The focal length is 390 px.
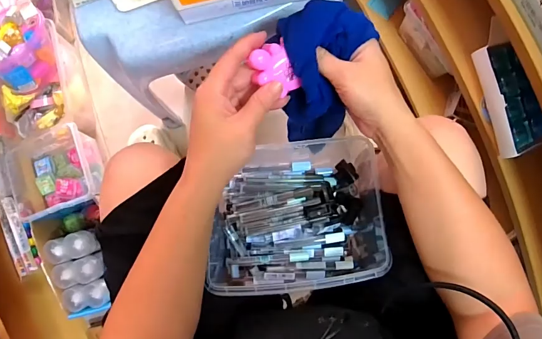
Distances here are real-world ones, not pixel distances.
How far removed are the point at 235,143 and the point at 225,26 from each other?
186 millimetres

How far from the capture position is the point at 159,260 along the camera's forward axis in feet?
1.035

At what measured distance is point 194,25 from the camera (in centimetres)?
42.8

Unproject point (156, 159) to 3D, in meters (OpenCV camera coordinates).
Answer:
(-0.119, -0.009, 0.390)

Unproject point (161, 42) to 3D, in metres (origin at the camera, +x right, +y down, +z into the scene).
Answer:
(-0.130, -0.149, 0.427)

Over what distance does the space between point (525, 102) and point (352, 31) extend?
40.4 cm

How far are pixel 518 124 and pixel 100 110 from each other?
90.2 cm

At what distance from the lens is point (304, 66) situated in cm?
32.4

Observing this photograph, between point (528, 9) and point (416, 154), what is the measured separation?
9.93 inches

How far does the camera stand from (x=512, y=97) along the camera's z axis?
0.508 metres

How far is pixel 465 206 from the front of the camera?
0.300 meters

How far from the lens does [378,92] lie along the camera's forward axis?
0.311 meters

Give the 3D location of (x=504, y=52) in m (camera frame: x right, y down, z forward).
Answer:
(0.370, -0.166, 0.504)

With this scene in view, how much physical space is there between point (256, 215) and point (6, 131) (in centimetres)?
68.9

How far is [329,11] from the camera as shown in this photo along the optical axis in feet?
1.050

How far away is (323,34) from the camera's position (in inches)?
12.60

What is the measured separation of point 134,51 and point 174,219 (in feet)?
0.753

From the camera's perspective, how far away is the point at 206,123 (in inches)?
12.54
